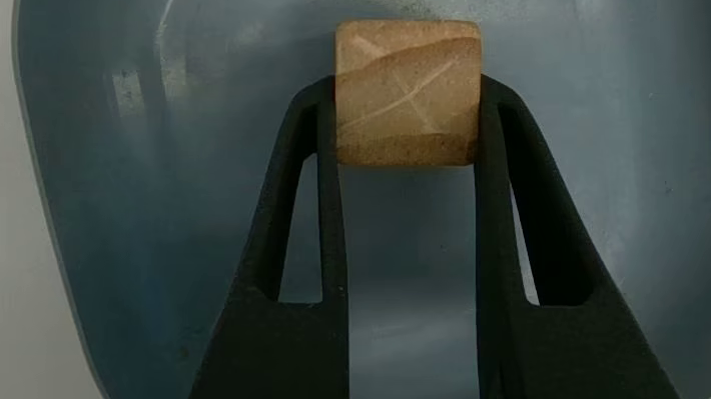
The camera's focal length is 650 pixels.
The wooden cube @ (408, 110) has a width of 2.4 centimeters.
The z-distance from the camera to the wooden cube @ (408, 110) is 11.0 centimeters.
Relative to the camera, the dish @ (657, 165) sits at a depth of 13.6 centimeters.
